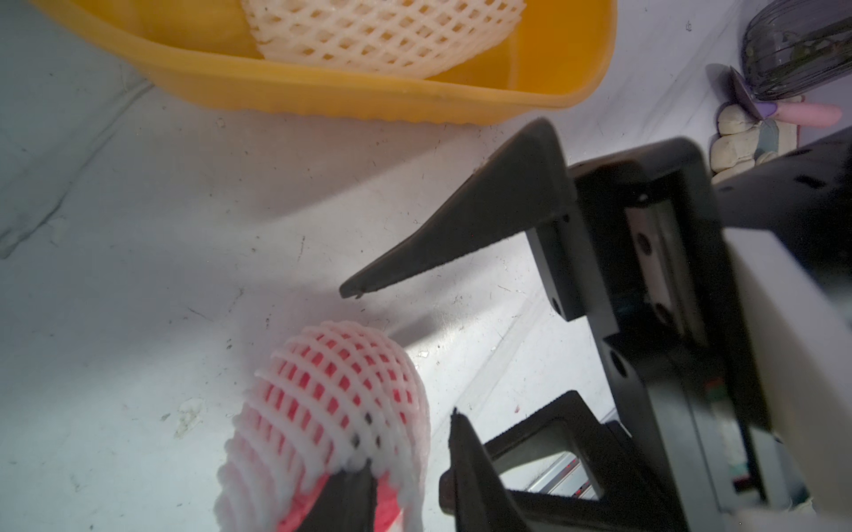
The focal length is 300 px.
Input: Figure out whether the yellow tub @ (572,48) lies left or right of the hand. Return JSON.
Output: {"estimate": "right"}
Input: Teleop check — nudging the hand 300 millimetres forward, would it still be short of the yellow tub @ (572,48)? Return JSON.
Output: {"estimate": false}
